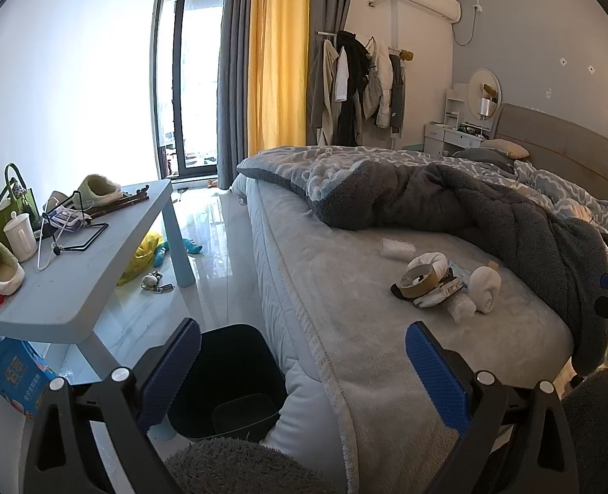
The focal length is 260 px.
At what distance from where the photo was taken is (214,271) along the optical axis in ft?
3.651

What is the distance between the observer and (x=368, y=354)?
0.268m

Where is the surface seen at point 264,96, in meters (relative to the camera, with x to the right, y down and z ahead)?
(-0.297, -1.144, 1.702)

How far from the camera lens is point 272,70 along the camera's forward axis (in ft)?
5.200

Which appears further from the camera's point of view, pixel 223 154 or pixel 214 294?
pixel 223 154

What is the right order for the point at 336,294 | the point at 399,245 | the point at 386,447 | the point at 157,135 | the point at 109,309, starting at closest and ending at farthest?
the point at 386,447 → the point at 336,294 → the point at 399,245 → the point at 109,309 → the point at 157,135

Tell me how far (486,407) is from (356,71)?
2083 millimetres

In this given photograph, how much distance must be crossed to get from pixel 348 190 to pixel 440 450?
45.1 cm

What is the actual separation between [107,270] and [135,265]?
79.1 cm

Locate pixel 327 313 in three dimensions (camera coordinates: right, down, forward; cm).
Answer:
(3.1, 8.7, 33.0)

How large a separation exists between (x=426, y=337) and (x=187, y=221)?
1.681m

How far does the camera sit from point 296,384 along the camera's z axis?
0.291 m

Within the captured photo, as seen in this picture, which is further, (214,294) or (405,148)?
(405,148)

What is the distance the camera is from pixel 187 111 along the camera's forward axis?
1931 millimetres

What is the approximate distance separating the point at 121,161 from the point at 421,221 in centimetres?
174.4

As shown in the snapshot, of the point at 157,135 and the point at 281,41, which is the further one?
the point at 157,135

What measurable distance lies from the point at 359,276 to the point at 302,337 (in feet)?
0.431

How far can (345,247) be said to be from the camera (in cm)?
46.9

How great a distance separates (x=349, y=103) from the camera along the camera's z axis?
1726mm

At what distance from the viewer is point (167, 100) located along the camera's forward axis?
1810 mm

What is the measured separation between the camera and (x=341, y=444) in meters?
0.207

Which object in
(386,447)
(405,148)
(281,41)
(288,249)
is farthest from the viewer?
(405,148)

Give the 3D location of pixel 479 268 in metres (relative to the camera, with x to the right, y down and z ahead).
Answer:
(0.269, 0.033, 0.328)
